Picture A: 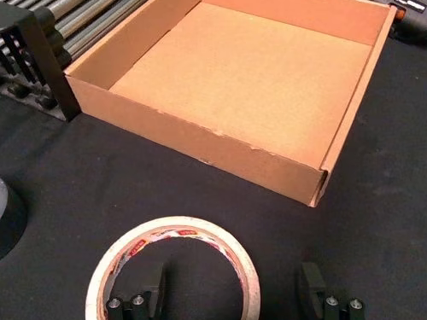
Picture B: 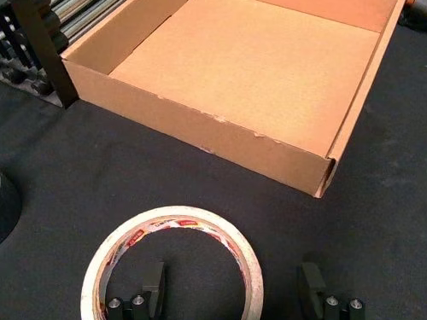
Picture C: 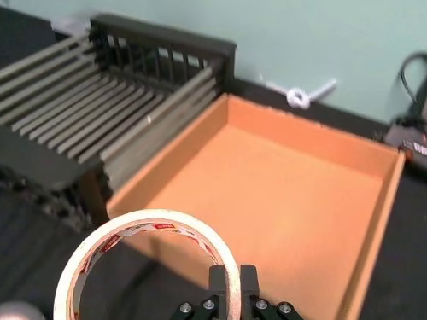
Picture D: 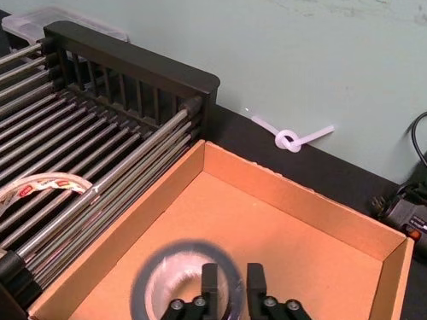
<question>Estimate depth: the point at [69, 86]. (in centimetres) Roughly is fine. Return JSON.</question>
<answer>{"value_cm": 41}</answer>
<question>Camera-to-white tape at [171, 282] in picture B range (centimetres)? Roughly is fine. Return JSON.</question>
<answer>{"value_cm": 18}</answer>
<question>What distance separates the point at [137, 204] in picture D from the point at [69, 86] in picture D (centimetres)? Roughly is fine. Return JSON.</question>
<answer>{"value_cm": 23}</answer>
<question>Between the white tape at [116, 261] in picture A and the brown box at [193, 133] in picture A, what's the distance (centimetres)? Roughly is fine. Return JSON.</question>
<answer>{"value_cm": 9}</answer>
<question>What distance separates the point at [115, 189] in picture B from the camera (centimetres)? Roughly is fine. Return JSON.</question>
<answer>{"value_cm": 22}</answer>
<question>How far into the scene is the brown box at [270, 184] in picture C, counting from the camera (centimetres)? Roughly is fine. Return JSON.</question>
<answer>{"value_cm": 34}</answer>
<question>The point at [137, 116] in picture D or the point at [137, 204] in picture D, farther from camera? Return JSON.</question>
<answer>{"value": "point at [137, 116] in picture D"}</answer>
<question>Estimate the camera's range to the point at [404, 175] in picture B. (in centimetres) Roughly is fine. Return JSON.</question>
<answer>{"value_cm": 21}</answer>
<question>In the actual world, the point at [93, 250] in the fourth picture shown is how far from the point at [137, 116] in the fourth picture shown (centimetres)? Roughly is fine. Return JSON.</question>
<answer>{"value_cm": 18}</answer>
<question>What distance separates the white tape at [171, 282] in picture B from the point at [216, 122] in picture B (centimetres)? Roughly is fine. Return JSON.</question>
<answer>{"value_cm": 9}</answer>
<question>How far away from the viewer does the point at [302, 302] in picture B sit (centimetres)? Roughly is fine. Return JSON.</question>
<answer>{"value_cm": 16}</answer>
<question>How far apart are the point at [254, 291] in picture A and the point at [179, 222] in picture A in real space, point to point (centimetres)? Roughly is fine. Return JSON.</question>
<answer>{"value_cm": 6}</answer>
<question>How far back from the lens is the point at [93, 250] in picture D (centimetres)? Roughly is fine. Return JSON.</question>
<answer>{"value_cm": 23}</answer>
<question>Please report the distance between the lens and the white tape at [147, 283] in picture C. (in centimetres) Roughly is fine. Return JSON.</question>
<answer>{"value_cm": 26}</answer>
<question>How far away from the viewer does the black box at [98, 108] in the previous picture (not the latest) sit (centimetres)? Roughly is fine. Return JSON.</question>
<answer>{"value_cm": 44}</answer>
